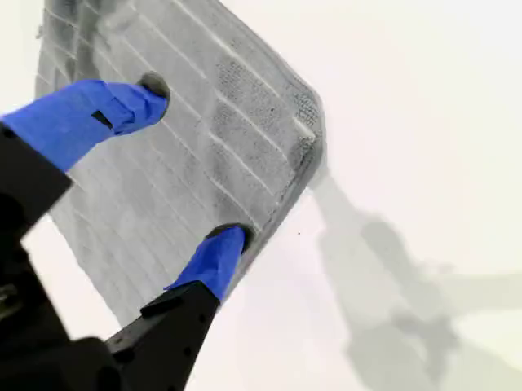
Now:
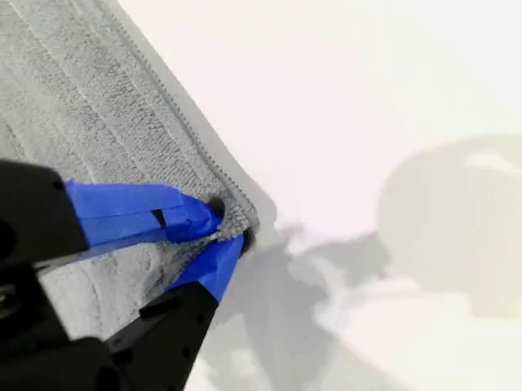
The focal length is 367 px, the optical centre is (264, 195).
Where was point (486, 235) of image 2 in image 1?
out of view
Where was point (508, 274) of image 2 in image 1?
out of view
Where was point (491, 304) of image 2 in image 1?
out of view
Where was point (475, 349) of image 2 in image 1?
out of view
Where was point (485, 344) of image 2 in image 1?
out of view
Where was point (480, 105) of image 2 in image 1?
out of view
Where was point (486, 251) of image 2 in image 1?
out of view
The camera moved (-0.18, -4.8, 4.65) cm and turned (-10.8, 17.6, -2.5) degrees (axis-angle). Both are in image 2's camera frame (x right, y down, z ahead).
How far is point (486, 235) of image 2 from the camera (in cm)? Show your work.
In image 1: out of view, so can't triangulate
Estimated depth ≈ 12.5 cm
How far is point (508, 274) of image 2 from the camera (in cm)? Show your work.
In image 1: out of view, so can't triangulate
Estimated depth ≈ 12.6 cm
